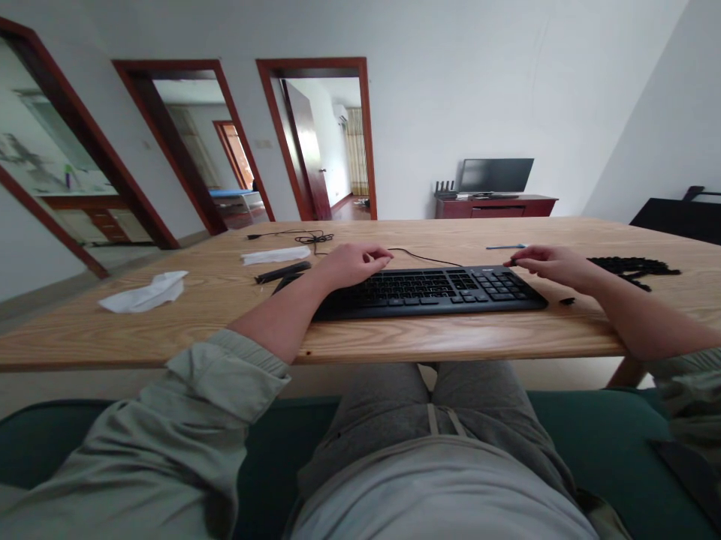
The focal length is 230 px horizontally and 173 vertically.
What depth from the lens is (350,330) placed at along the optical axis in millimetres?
316

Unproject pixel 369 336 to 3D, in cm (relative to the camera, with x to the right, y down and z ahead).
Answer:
(1.4, 11.3, 30.3)

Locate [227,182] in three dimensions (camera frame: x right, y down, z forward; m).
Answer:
(-3.563, -3.144, 6.848)

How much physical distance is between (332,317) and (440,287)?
0.183 metres

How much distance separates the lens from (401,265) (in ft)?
1.585

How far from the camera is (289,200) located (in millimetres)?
2742

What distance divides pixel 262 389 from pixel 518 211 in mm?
2767

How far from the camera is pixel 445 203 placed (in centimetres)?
218.3

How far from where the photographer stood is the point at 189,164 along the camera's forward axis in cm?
281.5

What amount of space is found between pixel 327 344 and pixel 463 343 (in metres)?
0.167

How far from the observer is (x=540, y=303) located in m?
0.315

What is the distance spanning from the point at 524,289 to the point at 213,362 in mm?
409

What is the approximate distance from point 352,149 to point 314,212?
10.700ft

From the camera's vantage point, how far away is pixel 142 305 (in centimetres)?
43.1

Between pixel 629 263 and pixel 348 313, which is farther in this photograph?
pixel 629 263

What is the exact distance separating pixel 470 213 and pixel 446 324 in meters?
2.304

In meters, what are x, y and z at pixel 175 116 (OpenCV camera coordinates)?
(-3.615, -4.045, 5.096)

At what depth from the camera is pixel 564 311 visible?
0.987ft

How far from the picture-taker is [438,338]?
284 mm
